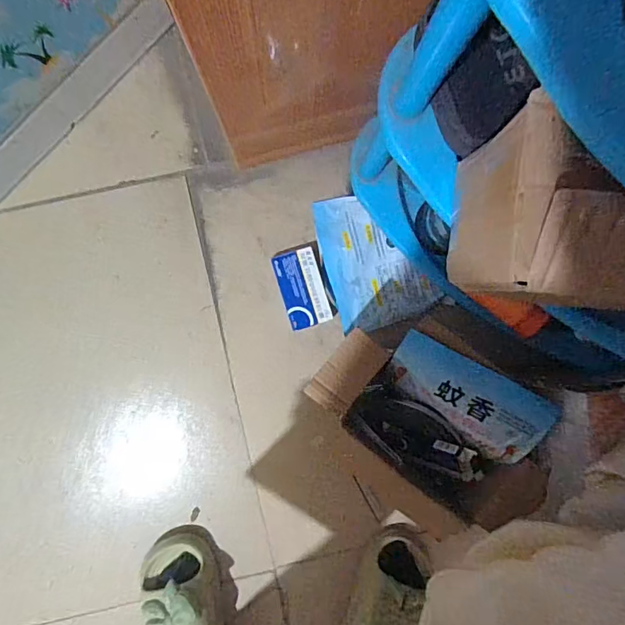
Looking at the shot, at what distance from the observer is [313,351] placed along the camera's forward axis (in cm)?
69.8

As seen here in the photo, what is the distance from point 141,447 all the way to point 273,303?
0.944ft

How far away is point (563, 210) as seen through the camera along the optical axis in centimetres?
23.2

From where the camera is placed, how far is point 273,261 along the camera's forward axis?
65.8cm

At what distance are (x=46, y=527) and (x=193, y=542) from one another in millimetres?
229

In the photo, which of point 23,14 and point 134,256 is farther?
point 134,256

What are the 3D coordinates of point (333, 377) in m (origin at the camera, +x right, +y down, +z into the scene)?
(0.025, 0.077, 0.549)

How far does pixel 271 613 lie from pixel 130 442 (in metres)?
0.329

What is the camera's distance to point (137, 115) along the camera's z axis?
0.665 m

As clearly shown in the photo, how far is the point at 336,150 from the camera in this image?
675 millimetres

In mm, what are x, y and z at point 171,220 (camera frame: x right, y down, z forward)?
(-204, -134, 673)

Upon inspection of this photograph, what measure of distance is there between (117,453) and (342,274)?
42.3 cm

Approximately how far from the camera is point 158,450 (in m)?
0.689

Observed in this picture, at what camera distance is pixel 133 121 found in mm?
666

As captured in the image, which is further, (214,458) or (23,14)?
(214,458)

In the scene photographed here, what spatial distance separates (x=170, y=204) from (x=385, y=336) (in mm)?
366

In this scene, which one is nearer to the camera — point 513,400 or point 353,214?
point 513,400

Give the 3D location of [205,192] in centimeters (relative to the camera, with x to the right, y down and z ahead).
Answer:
(-15.6, -17.4, 67.7)

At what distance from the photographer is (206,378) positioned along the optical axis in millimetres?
687

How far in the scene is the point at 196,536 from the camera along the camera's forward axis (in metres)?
0.677

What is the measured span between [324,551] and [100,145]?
0.682m
